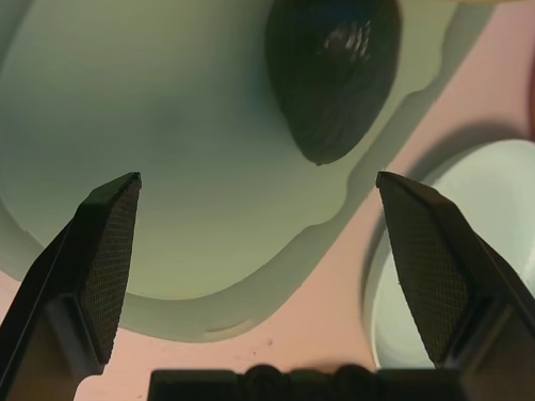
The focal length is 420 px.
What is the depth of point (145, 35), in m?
0.18
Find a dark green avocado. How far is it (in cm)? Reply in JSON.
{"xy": [333, 31], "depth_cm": 17.9}
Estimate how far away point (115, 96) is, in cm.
18.0
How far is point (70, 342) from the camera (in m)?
0.08
